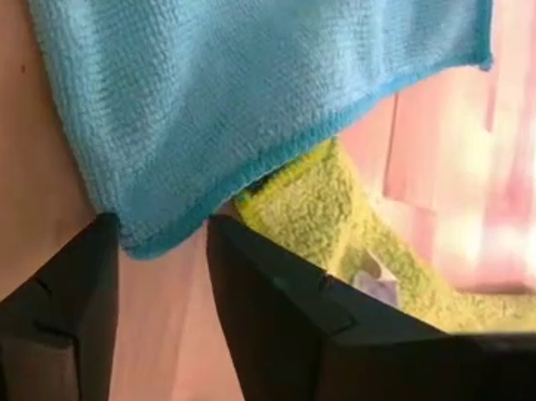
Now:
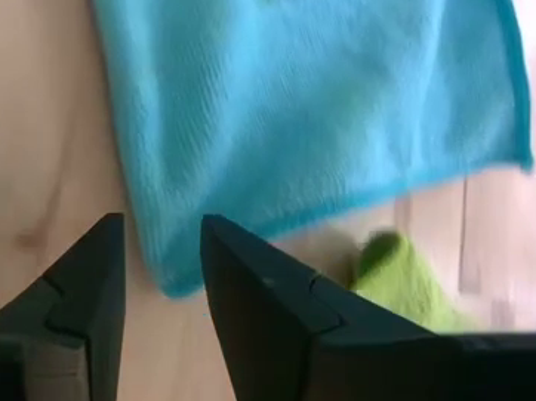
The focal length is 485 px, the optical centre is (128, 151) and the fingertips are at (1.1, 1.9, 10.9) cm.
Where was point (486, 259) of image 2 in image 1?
[413, 164]
